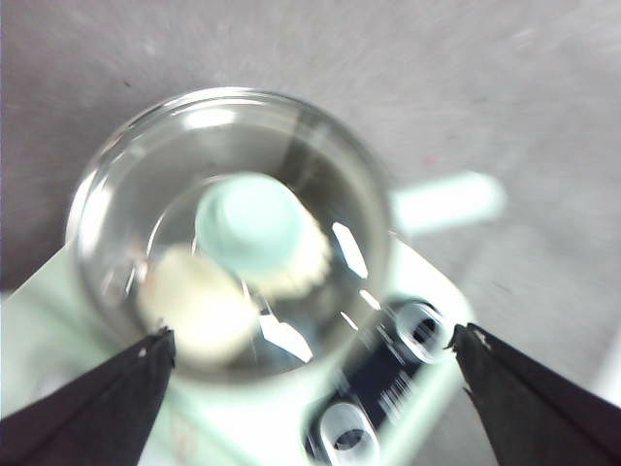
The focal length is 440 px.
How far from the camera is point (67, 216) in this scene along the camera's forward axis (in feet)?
1.112

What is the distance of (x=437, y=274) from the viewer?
12.90 inches

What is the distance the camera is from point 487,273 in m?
0.400

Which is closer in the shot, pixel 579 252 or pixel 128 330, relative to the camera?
pixel 128 330

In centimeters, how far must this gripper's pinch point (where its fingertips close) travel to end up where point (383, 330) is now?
19.0

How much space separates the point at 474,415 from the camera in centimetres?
36.4

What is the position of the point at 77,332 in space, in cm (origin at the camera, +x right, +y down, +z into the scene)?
(-13.3, 5.5, 24.5)

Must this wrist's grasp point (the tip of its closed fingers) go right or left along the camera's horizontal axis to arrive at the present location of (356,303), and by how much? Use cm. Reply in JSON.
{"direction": "right", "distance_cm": 2.0}

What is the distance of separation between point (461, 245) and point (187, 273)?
10.38 inches

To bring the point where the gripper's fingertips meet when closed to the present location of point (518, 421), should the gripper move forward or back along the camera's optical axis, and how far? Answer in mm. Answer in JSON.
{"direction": "back", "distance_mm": 31}

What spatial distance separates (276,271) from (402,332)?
133 mm

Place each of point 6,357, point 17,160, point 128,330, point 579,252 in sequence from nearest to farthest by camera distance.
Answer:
point 128,330
point 6,357
point 17,160
point 579,252

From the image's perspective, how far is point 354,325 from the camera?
0.236 meters

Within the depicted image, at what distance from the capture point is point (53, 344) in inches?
9.32

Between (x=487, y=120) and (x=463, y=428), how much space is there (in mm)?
287

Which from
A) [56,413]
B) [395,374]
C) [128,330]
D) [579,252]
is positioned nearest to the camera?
[56,413]

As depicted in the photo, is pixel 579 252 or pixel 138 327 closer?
pixel 138 327

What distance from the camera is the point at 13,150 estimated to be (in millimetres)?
342

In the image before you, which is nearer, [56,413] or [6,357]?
[56,413]

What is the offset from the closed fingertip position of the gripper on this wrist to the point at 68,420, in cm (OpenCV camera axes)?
(-4.5, 0.4, -4.4)

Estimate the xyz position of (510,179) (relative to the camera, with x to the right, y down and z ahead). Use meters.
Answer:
(0.187, -0.053, 0.429)

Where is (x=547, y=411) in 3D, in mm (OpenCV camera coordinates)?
(42, 33, 81)

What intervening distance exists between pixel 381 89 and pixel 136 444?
385 millimetres

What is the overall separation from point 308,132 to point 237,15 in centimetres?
23.1

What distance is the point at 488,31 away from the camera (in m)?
0.465

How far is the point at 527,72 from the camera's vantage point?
46.4 centimetres

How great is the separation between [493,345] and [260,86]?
1.141ft
